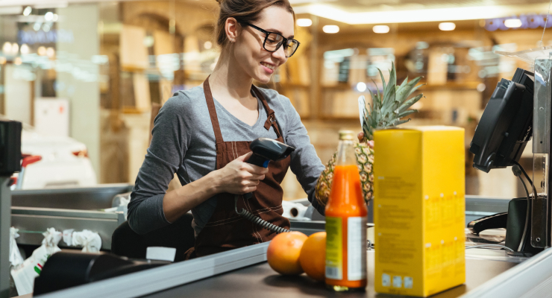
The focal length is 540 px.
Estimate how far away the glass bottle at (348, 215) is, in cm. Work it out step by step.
Edge pixels: (345, 139), (344, 291)
Actual size ≈ 25.5 cm
Size in pixels = √((345 − 344)² + (291 − 139)²) = 152 px
Distance = focal length × actual size / size in pixels = 540 × 25.5 / 152 = 90.6 cm
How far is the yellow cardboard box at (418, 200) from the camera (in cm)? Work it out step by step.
Edge pixels: (419, 126), (418, 296)
Actual size ≈ 28.2 cm
Size in pixels = √((419 − 418)² + (296 − 126)²) = 170 px
Distance = focal length × actual size / size in pixels = 540 × 28.2 / 170 = 89.6 cm
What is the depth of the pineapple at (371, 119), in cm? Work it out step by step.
Edge pixels: (394, 63), (322, 206)
Actual size ≈ 39.4 cm
Size in pixels = √((394 − 322)² + (206 − 63)²) = 160 px
Distance = focal length × actual size / size in pixels = 540 × 39.4 / 160 = 133.0 cm
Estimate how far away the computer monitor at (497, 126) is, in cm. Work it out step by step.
Edge pixels: (530, 72), (485, 172)
Actual size ≈ 30.6 cm
Size in pixels = √((530 − 485)² + (172 − 72)²) = 110 px
Distance = focal length × actual size / size in pixels = 540 × 30.6 / 110 = 150.2 cm
